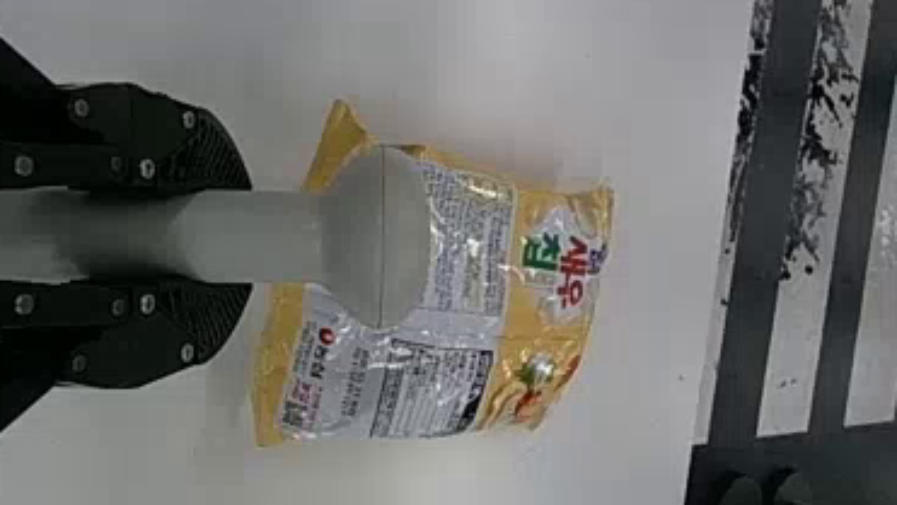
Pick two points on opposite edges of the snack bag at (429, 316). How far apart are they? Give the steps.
Real span ≈ 15.2 cm
Edge pixels: (401, 437), (466, 162)
Span in pixels = √((466 - 401)² + (437 - 162)²) = 283 px
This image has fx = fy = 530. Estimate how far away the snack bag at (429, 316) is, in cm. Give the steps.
Depth = focal length · real span / span in pixels = 530 · 15.2 / 283 = 28.5 cm
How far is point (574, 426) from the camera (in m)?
0.43
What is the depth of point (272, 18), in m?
0.29
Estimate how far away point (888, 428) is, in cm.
261.7
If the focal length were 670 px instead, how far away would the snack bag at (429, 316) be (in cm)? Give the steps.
Depth = focal length · real span / span in pixels = 670 · 15.2 / 283 = 36.0 cm
